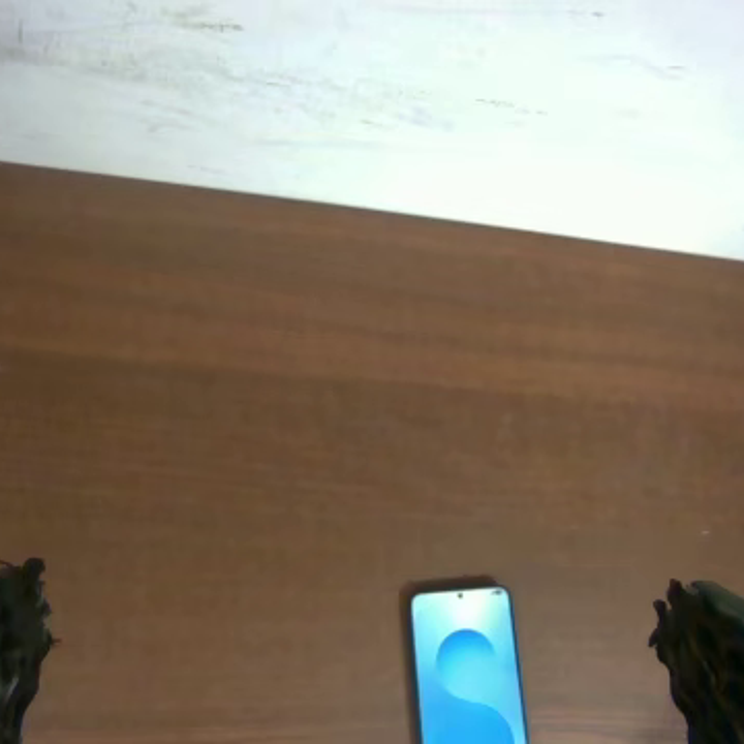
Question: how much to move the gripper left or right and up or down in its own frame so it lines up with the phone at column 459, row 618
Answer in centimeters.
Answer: Right 6.5 centimeters and down 29.1 centimeters

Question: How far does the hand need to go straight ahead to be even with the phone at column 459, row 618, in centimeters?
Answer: Roughly 27.7 centimeters

